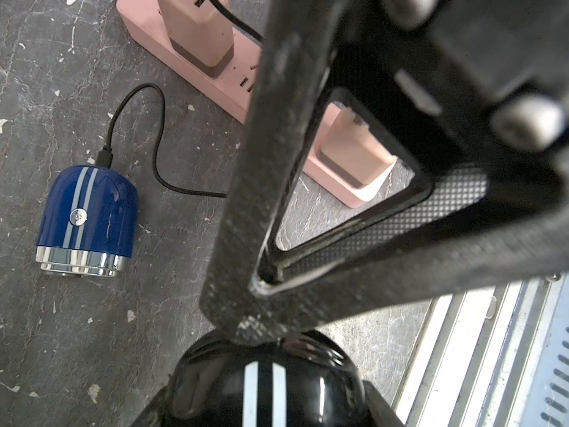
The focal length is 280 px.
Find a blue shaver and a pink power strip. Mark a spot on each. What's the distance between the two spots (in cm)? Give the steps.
Blue shaver: pixel (93, 202), depth ≈ 17.9 cm
Pink power strip: pixel (228, 89), depth ≈ 20.2 cm
Offset in the image plane ≈ 11.4 cm
Depth offset = 20.2 - 17.9 = 2.3 cm
Distance = sqrt(offset in the image plane^2 + depth offset^2) = sqrt(11.4^2 + 2.3^2) = 11.6 cm
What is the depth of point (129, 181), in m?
0.214
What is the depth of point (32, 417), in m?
0.187
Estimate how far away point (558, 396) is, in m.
0.214
